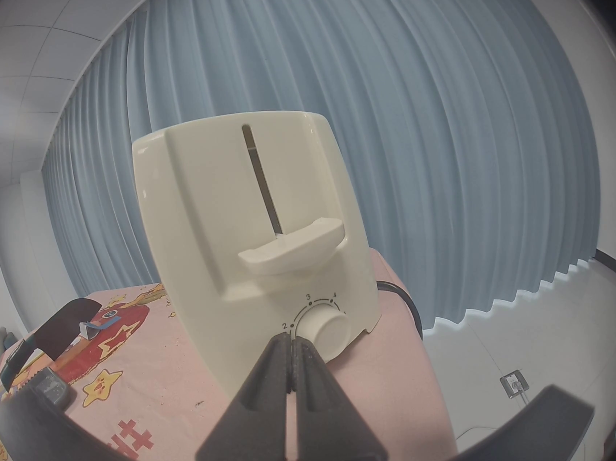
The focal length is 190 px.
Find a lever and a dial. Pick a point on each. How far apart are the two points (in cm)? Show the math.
Lever: pixel (293, 247), depth ≈ 7.4 cm
Dial: pixel (325, 327), depth ≈ 8.8 cm
Gap in the image plane ≈ 4.3 cm
Depth gap = 8.8 - 7.4 = 1.4 cm
Straight-line distance = √(gap in the image plane² + depth gap²) = √(4.3² + 1.4²) = 4.5 cm
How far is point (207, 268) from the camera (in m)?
0.074
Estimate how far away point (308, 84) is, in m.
0.629
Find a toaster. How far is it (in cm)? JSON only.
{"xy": [220, 202], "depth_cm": 7.5}
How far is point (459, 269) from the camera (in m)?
0.724
